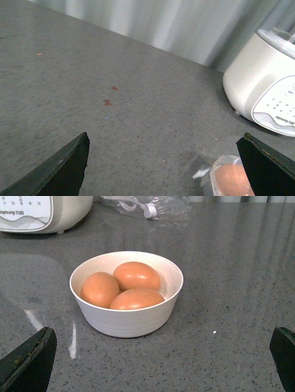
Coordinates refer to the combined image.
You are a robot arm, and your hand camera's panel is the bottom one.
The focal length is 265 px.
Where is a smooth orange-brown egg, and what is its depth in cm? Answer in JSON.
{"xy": [137, 276], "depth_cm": 29.6}
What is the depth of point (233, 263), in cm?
40.0
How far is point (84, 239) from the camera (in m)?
0.491
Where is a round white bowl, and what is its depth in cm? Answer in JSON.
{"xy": [126, 321], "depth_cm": 23.9}
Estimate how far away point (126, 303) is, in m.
0.246
